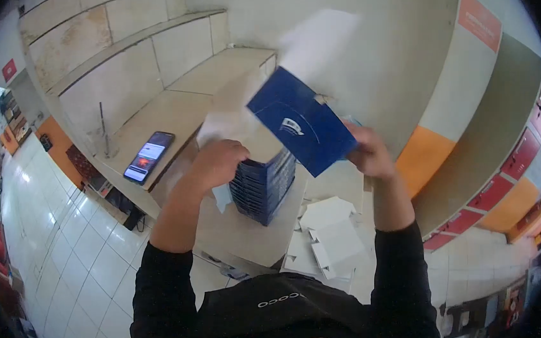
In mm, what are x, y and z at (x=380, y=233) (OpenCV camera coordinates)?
(223, 133, 339)

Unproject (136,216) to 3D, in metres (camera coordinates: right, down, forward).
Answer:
(-1.082, 0.403, 1.287)

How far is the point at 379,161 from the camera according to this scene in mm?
268

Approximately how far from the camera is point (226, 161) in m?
0.325

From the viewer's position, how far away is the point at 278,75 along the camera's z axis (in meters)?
0.184

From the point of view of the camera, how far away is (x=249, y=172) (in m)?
0.418

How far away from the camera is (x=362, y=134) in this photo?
0.849 ft

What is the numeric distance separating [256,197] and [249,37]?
2.972ft

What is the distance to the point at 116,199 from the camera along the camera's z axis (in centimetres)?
132.0

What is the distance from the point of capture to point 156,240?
292mm

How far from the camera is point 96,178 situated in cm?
132.2

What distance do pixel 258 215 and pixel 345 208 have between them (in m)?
0.502

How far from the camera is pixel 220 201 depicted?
50.4 cm

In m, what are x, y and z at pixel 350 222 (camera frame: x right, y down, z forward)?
(0.359, 0.240, 0.806)

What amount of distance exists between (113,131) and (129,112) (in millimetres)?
97
